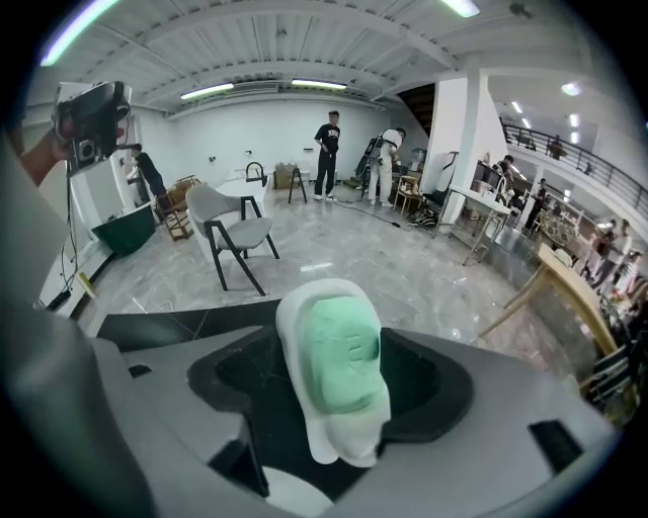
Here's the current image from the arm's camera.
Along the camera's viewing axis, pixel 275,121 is 339 centimetres out.
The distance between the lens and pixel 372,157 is 245 centimetres.
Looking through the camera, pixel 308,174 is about 402 centimetres away.
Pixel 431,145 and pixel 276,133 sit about 399 centimetres from each other.
